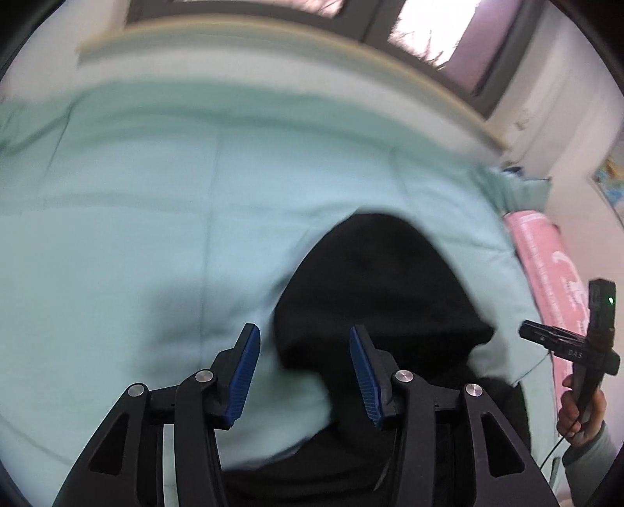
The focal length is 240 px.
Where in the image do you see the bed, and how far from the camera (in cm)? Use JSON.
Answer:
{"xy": [137, 234], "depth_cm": 22.7}

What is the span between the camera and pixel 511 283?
433 millimetres

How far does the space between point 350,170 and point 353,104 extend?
22.2 centimetres

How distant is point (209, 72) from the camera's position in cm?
36.2

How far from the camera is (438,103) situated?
49.8cm

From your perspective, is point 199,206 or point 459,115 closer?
point 199,206

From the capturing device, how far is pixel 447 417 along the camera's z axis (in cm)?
6.2

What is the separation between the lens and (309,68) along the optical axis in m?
0.409

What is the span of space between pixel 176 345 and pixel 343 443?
0.179m

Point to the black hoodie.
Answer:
(374, 280)

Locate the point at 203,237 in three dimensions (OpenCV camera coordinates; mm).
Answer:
(-118, -34, 255)

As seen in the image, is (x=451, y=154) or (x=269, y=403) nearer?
(x=269, y=403)

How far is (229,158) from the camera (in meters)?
0.328

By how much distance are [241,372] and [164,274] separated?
18.5cm

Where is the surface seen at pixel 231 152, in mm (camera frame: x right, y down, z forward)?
(-119, -178, 335)

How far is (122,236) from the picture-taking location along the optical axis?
218 millimetres

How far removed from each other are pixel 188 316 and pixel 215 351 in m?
0.043

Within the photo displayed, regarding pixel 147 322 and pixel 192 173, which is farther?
pixel 192 173

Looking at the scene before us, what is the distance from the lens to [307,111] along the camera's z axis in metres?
0.424
